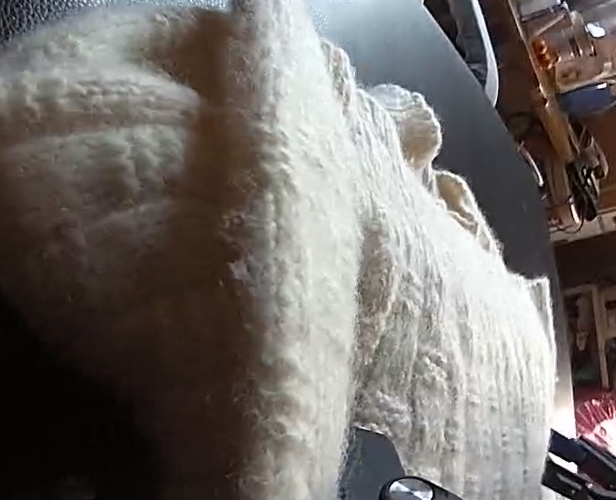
Comparing pixel 133,308 with pixel 90,431, the object at greater depth is pixel 90,431.
In camera coordinates, pixel 595,169 has a depth of 1.776m.
Relative to the camera, pixel 547,258 sits at a depth of 0.705m.
